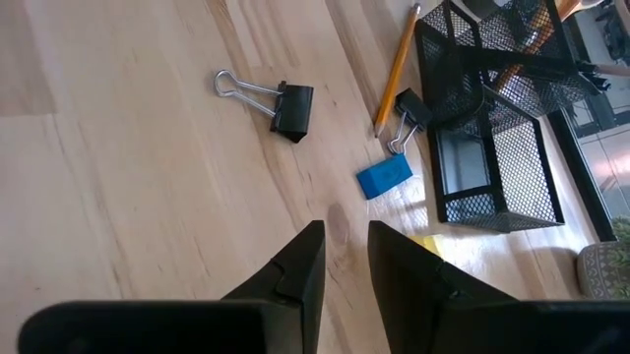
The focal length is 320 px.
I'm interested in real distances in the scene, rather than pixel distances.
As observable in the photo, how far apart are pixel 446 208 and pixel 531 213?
102 millimetres

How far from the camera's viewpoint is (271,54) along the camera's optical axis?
0.653ft

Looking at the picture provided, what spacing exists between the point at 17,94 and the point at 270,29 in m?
0.134

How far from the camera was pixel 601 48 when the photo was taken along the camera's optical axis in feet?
8.358

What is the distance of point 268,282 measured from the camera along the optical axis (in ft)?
0.209

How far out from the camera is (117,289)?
4.79 inches

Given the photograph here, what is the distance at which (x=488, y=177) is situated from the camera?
12.67 inches

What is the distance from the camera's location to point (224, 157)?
16.3 cm

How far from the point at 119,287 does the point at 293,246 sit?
0.277 ft

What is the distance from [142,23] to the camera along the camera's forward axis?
0.510ft

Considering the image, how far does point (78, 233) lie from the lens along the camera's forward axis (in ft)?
0.391

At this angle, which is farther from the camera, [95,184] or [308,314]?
[95,184]

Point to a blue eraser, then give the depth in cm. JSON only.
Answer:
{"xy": [383, 177], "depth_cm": 22.1}

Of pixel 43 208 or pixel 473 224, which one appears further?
pixel 473 224

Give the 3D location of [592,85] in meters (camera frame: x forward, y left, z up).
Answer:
(0.257, -0.219, 0.076)

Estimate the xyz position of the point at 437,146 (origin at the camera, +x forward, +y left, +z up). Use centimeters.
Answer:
(27.2, -9.9, 2.7)
